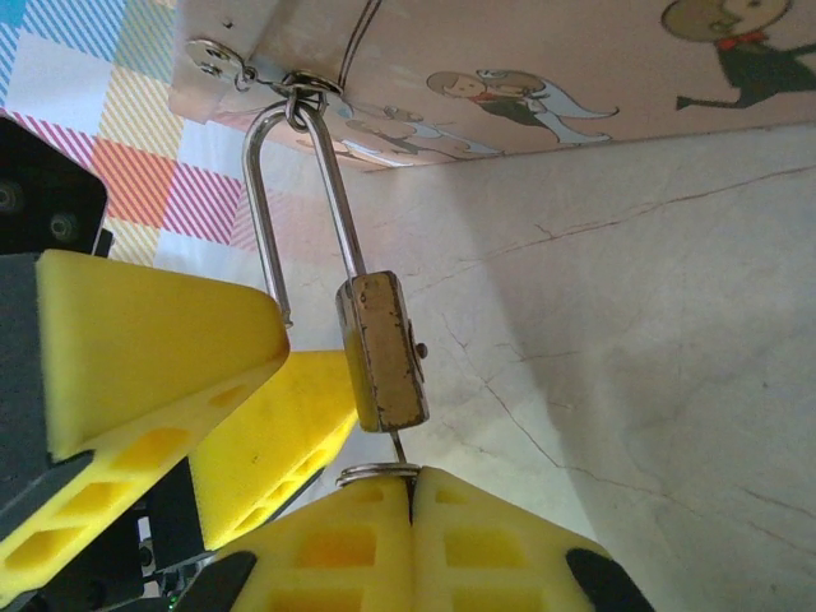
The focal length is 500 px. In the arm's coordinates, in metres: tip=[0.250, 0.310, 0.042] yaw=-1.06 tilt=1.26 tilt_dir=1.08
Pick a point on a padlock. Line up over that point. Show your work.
Padlock: at (384, 351)
Going straight down, the gripper lands at: (410, 496)
Offset right in the image ≈ 0.010 m, after correcting for the viewing angle (in raw pixels, the point is left of the landing spot)
Offset up in the image ≈ 0.024 m
Image right, in the arm's axes = (cos(yaw), sin(yaw)) = (cos(-1.06), sin(-1.06)) = (0.489, -0.872)
Image up, in the arm's axes = (-sin(yaw), cos(yaw)) = (0.872, 0.489)
Move = offset right × image right + offset up × image up = 0.010 × (0.489, -0.872) + 0.024 × (0.872, 0.489) = (0.026, 0.003) m
Target = tip + move = (0.250, 0.310) + (0.026, 0.003) = (0.276, 0.313) m
Distance to move = √(0.026² + 0.003²) = 0.026 m
Lined up already (within 0.02 m)? 0.026 ≥ 0.02, so no
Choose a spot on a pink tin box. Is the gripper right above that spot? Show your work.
Pink tin box: at (536, 65)
Going straight down, the gripper lands at: (410, 496)
Offset right in the image ≈ 0.049 m
Offset up in the image ≈ 0.062 m
Image right, in the arm's axes = (cos(yaw), sin(yaw)) = (cos(-1.06), sin(-1.06)) = (0.489, -0.872)
Image up, in the arm's axes = (-sin(yaw), cos(yaw)) = (0.872, 0.489)
Move = offset right × image right + offset up × image up = 0.049 × (0.489, -0.872) + 0.062 × (0.872, 0.489) = (0.078, -0.012) m
Target = tip + move = (0.250, 0.310) + (0.078, -0.012) = (0.328, 0.298) m
Distance to move = √(0.078² + (-0.012)²) = 0.079 m
Lined up (within 0.02 m)? 0.079 ≥ 0.02, so no
